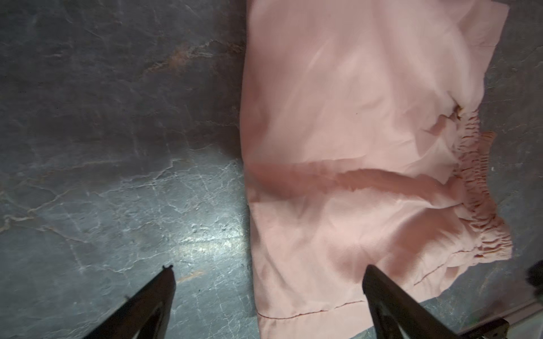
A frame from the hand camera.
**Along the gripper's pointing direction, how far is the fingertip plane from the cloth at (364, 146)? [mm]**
76

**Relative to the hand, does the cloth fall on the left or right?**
right

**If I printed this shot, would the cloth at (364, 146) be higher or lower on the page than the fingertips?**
higher

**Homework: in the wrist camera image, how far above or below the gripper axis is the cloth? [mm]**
36 up

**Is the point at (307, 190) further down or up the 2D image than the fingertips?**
up

